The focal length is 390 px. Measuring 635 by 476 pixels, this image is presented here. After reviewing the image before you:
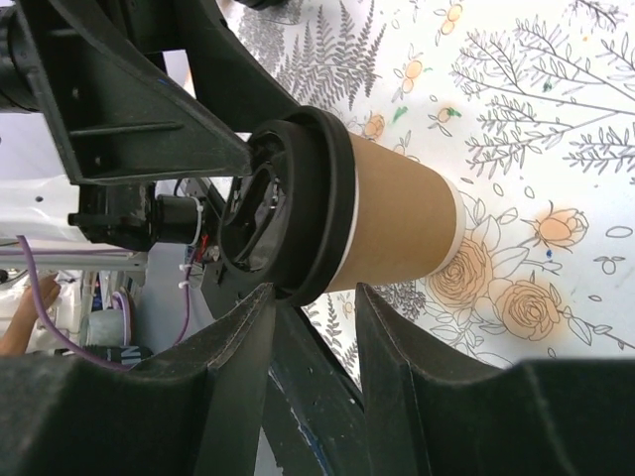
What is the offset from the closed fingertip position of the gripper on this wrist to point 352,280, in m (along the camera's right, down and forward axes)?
(0.016, -0.003, 0.015)

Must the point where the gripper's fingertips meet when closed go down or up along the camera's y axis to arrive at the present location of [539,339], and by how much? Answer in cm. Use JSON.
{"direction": "down", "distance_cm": 2.4}

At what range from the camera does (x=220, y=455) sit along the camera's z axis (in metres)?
0.071

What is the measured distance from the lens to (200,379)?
0.062 metres

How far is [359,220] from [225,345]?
0.077 m

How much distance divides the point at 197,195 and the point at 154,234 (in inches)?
4.02

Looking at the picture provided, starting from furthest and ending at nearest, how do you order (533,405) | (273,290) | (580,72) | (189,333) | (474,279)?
1. (189,333)
2. (474,279)
3. (580,72)
4. (273,290)
5. (533,405)

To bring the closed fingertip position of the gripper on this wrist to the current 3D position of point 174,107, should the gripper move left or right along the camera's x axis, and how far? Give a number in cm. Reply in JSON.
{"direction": "left", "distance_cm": 6.0}

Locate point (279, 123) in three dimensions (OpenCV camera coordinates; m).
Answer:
(-0.015, -0.046, 0.152)

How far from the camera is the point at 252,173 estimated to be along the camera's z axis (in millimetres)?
170

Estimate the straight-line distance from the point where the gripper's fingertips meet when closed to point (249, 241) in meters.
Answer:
0.038

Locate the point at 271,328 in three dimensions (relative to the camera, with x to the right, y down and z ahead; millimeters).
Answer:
(-16, 31, 138)

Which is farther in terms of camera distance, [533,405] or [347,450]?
[347,450]

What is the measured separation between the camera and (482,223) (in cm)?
19.7

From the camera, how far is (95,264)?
0.764m

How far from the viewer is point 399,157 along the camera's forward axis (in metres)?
0.185

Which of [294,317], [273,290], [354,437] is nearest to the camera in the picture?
[273,290]

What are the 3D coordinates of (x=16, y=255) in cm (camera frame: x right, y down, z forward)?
(-51.2, 2.2, 65.5)

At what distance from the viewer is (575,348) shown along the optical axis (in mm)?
159

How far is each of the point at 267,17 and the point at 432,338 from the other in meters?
0.426

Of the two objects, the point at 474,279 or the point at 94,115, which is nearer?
the point at 94,115

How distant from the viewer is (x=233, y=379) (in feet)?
0.261

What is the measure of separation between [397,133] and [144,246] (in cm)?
34.2

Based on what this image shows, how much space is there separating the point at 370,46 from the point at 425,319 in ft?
0.634

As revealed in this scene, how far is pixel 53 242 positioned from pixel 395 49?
0.726 metres

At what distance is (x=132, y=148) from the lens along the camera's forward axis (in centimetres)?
18.1

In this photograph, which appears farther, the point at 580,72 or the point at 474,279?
the point at 474,279
